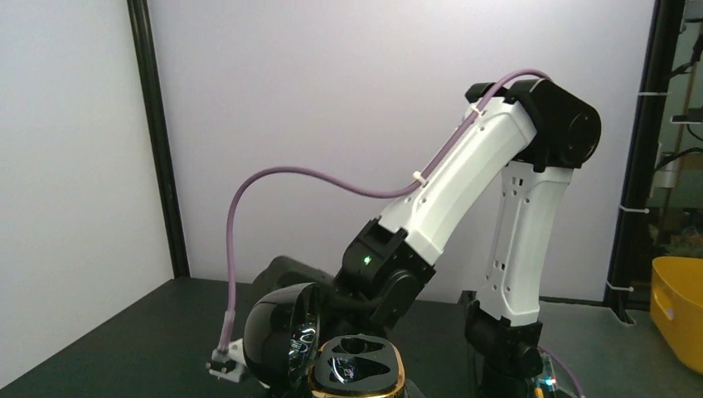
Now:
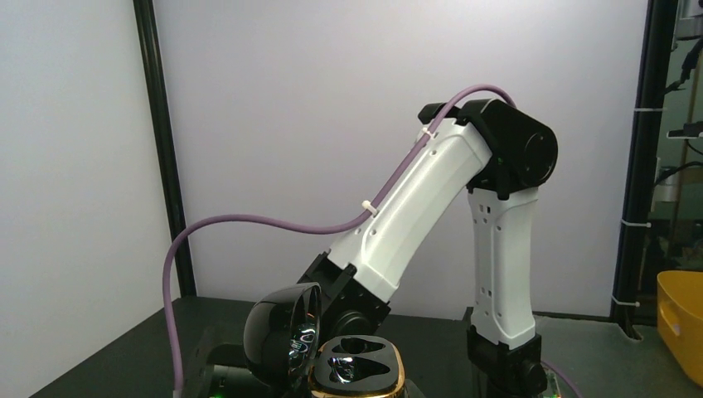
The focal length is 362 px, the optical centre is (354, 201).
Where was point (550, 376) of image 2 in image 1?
[545, 358]
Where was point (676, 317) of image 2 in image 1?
[670, 301]
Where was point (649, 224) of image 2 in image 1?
[647, 210]
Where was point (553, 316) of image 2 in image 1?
[548, 300]
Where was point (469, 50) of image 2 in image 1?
[473, 29]
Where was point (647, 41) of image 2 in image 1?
[655, 22]
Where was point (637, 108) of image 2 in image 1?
[642, 92]
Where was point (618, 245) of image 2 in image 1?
[614, 231]
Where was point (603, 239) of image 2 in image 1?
[601, 224]
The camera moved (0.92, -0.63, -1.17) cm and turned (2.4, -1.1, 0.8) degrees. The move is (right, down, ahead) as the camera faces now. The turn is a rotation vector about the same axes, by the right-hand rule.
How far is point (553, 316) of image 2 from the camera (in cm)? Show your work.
Same point in image 1: (548, 300)
Lens distortion: small
Corrected for the turn = (548, 300) rotated by (-2.4, 1.1, -0.8) degrees = (561, 315)
Shift in x = 561 − 553 = 8 px, too small to triangulate
Depth ≈ 75.8 cm
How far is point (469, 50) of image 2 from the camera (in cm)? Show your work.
Same point in image 1: (473, 29)
Lens distortion: small
Corrected for the turn = (473, 29) rotated by (-2.4, 1.1, -0.8) degrees = (476, 45)
Shift in x = 476 − 469 = 7 px, too small to triangulate
Depth ≈ 69.4 cm
